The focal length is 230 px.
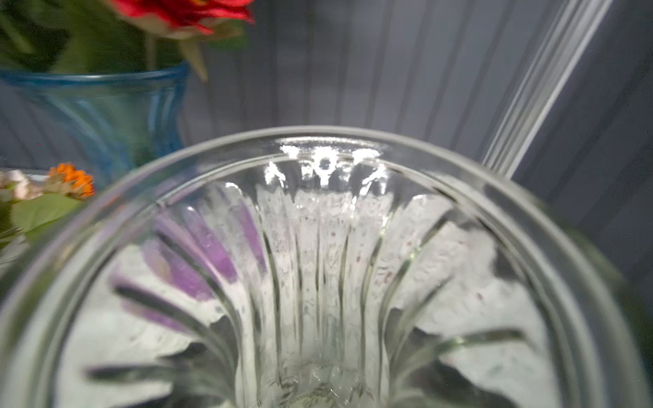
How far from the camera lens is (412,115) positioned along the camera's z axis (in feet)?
1.367

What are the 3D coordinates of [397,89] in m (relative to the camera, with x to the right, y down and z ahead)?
(0.118, -0.181, 0.391)

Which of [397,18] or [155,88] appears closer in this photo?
[155,88]

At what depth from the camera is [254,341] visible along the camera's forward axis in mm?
77

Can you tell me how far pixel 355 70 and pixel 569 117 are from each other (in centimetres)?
32.3

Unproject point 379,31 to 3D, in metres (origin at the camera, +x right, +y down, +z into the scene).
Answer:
(0.079, -0.243, 0.345)

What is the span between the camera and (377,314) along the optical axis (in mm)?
79

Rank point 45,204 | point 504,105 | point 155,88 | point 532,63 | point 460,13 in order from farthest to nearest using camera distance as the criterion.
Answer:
point 504,105 > point 532,63 > point 460,13 > point 45,204 > point 155,88

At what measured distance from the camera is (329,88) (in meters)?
0.387

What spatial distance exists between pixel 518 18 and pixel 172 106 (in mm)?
468

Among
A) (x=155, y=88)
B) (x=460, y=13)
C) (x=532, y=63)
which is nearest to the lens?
(x=155, y=88)

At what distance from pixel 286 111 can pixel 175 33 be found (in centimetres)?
32.0

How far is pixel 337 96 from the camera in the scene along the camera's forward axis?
0.394 metres

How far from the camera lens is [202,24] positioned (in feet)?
0.313

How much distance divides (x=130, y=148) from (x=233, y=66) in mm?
270

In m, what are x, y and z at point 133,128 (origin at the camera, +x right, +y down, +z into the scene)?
(-0.130, -0.048, 0.148)

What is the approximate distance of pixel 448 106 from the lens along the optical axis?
410 millimetres

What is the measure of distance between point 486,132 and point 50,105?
557 millimetres

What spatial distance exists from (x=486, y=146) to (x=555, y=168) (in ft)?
0.356

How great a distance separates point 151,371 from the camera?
53 millimetres

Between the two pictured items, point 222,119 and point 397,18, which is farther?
point 222,119

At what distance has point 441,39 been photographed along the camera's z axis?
13.92 inches

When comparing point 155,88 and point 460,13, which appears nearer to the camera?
point 155,88
